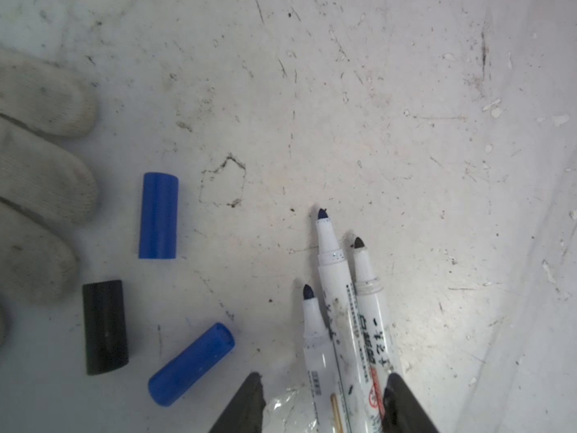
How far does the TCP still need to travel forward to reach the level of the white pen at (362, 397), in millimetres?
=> About 16 mm, forward only.
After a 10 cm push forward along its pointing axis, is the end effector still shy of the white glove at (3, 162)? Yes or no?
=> no
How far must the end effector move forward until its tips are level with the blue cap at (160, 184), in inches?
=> About 2.0 in along the axis.
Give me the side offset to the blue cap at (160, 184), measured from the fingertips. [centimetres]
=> Probably 6.9 cm to the left.
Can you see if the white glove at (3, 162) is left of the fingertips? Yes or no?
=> yes
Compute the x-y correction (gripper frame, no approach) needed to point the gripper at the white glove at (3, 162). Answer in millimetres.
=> Move the gripper 135 mm to the left and 61 mm up.
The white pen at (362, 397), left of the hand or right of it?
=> Right, no doubt.
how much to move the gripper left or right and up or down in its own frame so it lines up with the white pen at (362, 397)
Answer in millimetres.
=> The sideways and vertical offset from the gripper's axis to the white pen at (362, 397) is 17 mm to the right and 26 mm down.
